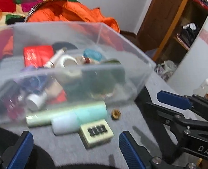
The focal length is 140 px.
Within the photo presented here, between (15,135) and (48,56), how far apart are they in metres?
0.144

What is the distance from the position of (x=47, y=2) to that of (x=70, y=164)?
1.817ft

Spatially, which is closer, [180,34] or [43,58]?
[43,58]

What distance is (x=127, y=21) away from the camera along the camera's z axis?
7.250 ft

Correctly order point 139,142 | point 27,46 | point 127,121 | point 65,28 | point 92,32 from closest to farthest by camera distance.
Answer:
point 139,142
point 127,121
point 27,46
point 65,28
point 92,32

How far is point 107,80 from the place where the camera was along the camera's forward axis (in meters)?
0.165

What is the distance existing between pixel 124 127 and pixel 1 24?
647mm

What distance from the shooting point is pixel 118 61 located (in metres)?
0.217

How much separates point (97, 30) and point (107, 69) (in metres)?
0.173

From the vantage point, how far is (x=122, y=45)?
9.55 inches

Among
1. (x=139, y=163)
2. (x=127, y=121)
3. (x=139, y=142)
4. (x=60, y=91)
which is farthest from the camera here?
(x=127, y=121)

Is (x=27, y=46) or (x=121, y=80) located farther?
(x=27, y=46)

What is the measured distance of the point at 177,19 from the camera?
108.7cm

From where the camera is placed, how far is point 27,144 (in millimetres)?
84

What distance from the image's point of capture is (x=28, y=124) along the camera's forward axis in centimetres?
13.1

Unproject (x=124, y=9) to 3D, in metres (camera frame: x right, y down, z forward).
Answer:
(0.391, -1.239, 1.981)

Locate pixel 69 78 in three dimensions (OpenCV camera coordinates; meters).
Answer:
(-0.034, -0.006, 0.132)

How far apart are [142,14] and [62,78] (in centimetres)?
254.9

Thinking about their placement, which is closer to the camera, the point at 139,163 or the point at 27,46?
the point at 139,163

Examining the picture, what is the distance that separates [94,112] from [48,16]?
421mm

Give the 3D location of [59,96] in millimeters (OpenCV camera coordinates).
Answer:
(-49, 13, 144)

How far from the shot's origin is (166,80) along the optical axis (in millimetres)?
1415

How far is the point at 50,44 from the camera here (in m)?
0.248
